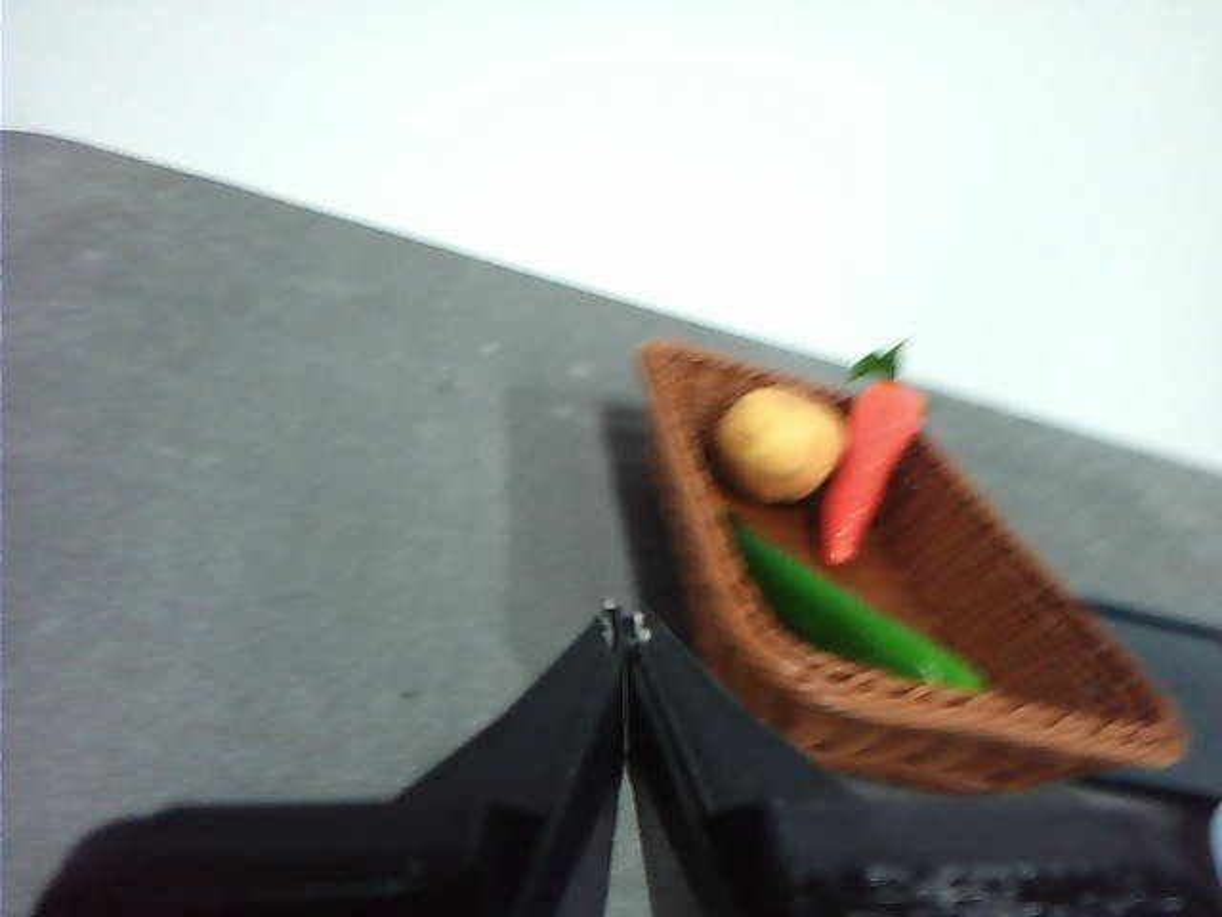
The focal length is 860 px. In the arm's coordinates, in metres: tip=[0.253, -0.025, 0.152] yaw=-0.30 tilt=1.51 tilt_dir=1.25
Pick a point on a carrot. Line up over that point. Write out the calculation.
Carrot: pixel (869, 469)
Going straight down, the gripper lands: below the image
Offset right in the image ≈ 0.173 m
Offset up in the image ≈ 0.333 m
Image right, in the arm's axes = (cos(yaw), sin(yaw)) = (cos(-0.30), sin(-0.30)) = (0.955, -0.296)
Image up, in the arm's axes = (-sin(yaw), cos(yaw)) = (0.296, 0.955)
Move = offset right × image right + offset up × image up = 0.173 × (0.955, -0.296) + 0.333 × (0.296, 0.955) = (0.264, 0.267) m
Target = tip + move = (0.253, -0.025) + (0.264, 0.267) = (0.517, 0.242) m
Distance to move = √(0.264² + 0.267²) = 0.375 m
Lined up before moving (within 0.02 m)? 0.375 ≥ 0.02, so no
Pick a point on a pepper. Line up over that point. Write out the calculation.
Pepper: pixel (841, 616)
Going straight down, the gripper lands: below the image
Offset right in the image ≈ 0.133 m
Offset up in the image ≈ 0.199 m
Image right, in the arm's axes = (cos(yaw), sin(yaw)) = (cos(-0.30), sin(-0.30)) = (0.955, -0.296)
Image up, in the arm's axes = (-sin(yaw), cos(yaw)) = (0.296, 0.955)
Move = offset right × image right + offset up × image up = 0.133 × (0.955, -0.296) + 0.199 × (0.296, 0.955) = (0.186, 0.151) m
Target = tip + move = (0.253, -0.025) + (0.186, 0.151) = (0.439, 0.126) m
Distance to move = √(0.186² + 0.151²) = 0.240 m
Lined up before moving (within 0.02 m)? 0.240 ≥ 0.02, so no
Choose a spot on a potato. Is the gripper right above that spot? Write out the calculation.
Potato: pixel (778, 440)
Going straight down, the gripper lands: below the image
Offset right in the image ≈ 0.111 m
Offset up in the image ≈ 0.312 m
Image right, in the arm's axes = (cos(yaw), sin(yaw)) = (cos(-0.30), sin(-0.30)) = (0.955, -0.296)
Image up, in the arm's axes = (-sin(yaw), cos(yaw)) = (0.296, 0.955)
Move = offset right × image right + offset up × image up = 0.111 × (0.955, -0.296) + 0.312 × (0.296, 0.955) = (0.198, 0.265) m
Target = tip + move = (0.253, -0.025) + (0.198, 0.265) = (0.451, 0.240) m
Distance to move = √(0.198² + 0.265²) = 0.331 m
Lined up (within 0.02 m)? 0.331 ≥ 0.02, so no
